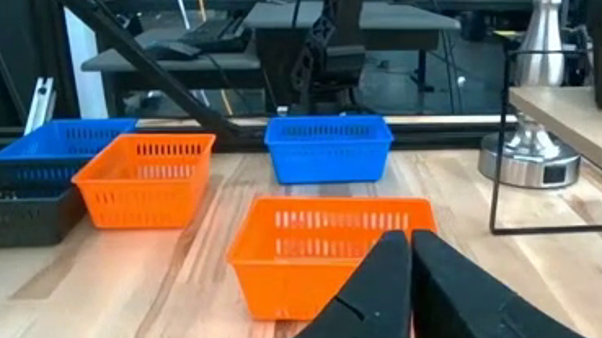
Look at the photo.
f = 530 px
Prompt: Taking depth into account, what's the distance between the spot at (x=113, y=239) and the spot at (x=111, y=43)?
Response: 29 cm.

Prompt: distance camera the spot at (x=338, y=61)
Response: 70 cm.

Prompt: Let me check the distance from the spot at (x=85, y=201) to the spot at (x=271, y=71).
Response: 59 cm.

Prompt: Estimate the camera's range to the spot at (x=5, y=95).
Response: 195 cm.

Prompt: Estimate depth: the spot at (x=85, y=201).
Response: 57 cm.

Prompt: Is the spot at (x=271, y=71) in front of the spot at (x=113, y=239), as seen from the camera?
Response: Nope.

